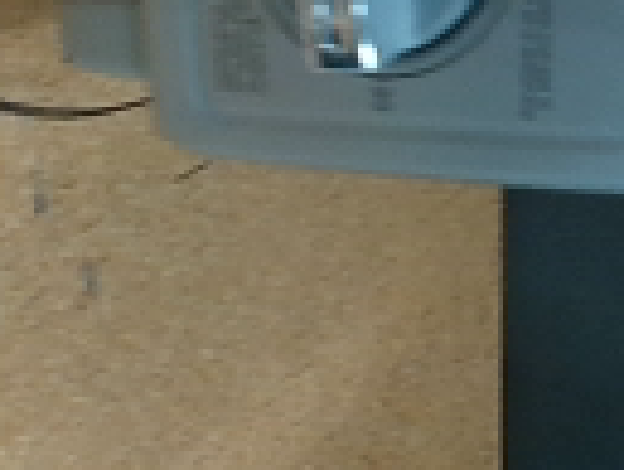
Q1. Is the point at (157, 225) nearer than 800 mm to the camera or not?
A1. yep

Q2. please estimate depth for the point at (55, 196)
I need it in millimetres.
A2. From where the picture was taken, the point at (55, 196) is about 350 mm away.

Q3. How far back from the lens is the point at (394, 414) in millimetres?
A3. By my estimate, the point at (394, 414) is 548 mm from the camera.

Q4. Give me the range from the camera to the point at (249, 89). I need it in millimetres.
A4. The camera sees the point at (249, 89) at a depth of 239 mm.

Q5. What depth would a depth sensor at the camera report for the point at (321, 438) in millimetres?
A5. The distance between the lens and the point at (321, 438) is 495 mm.

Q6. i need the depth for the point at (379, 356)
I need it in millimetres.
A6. The point at (379, 356) has a depth from the camera of 529 mm.

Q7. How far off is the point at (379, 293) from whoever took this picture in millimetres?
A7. Relative to the camera, the point at (379, 293) sits at a depth of 522 mm.

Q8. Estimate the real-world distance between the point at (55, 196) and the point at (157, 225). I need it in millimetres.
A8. Taking depth into account, the point at (55, 196) and the point at (157, 225) are 45 mm apart.

